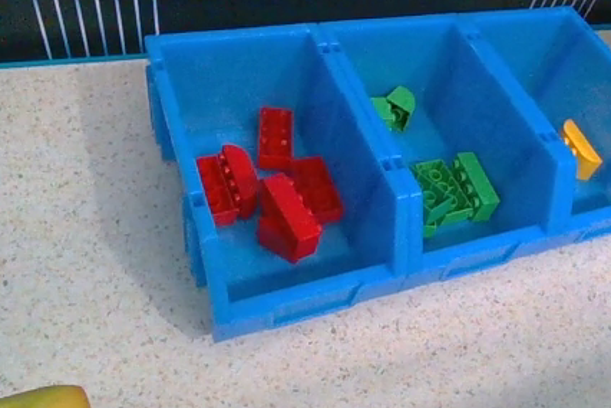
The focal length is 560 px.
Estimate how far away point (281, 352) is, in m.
0.438
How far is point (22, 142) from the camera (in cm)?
50.2
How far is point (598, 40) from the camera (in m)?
0.590
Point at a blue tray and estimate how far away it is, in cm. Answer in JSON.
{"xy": [323, 292], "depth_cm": 41.4}
